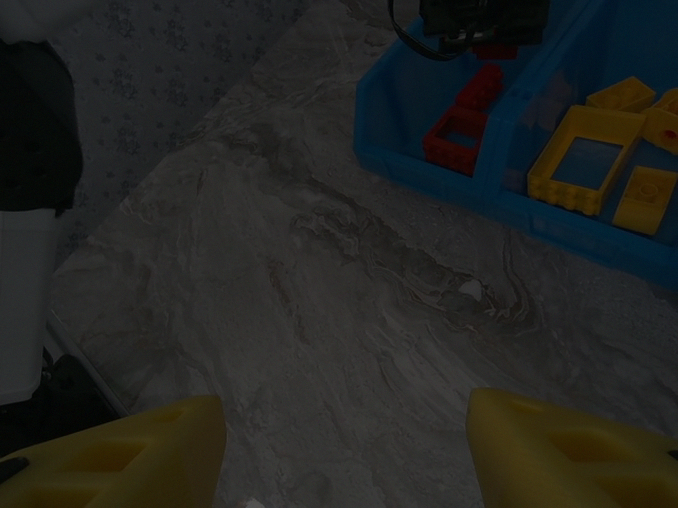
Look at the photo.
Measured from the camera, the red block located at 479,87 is 45.6 centimetres away.
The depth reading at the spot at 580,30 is 34.1 centimetres.
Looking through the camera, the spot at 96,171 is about 64.4 centimetres away.
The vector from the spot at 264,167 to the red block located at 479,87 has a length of 28.6 centimetres.
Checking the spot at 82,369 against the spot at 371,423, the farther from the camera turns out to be the spot at 82,369.
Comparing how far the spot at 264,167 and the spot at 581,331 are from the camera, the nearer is the spot at 581,331.
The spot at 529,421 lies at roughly 7.3 centimetres from the camera.
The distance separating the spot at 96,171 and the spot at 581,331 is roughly 68.3 centimetres.
